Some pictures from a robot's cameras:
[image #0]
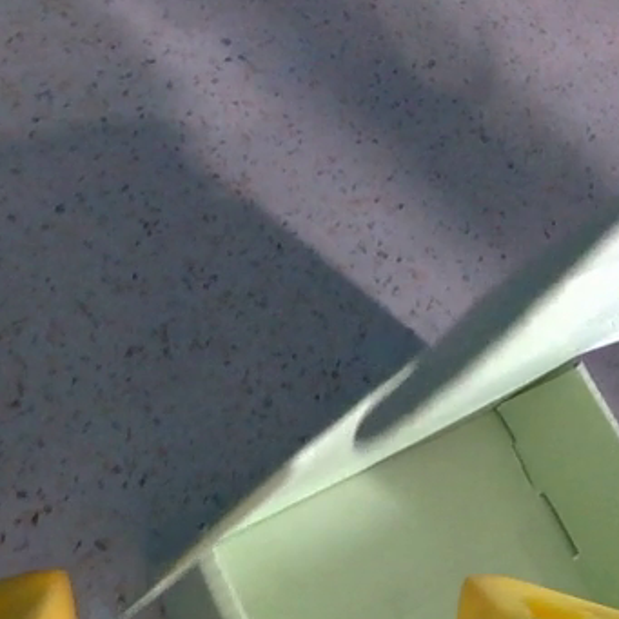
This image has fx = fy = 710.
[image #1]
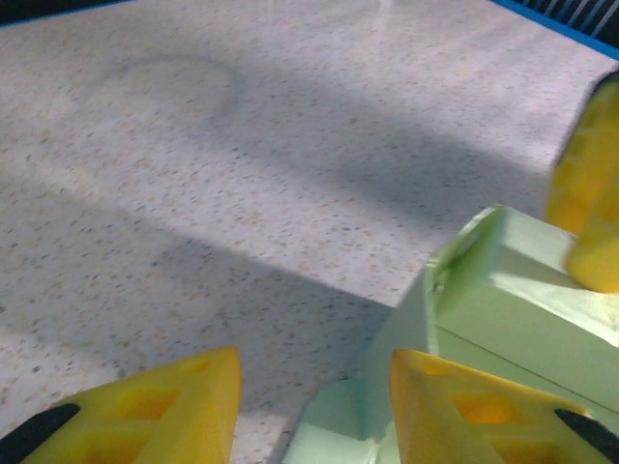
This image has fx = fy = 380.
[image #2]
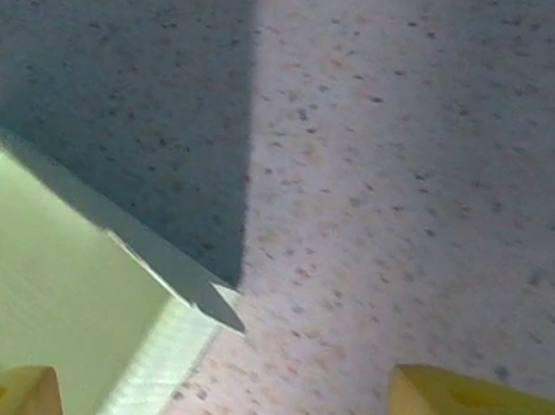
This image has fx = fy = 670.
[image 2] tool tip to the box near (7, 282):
21.0 cm.
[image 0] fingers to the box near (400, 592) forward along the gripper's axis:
9.7 cm.
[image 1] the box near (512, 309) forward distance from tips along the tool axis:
3.4 cm.
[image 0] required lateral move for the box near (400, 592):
Right.
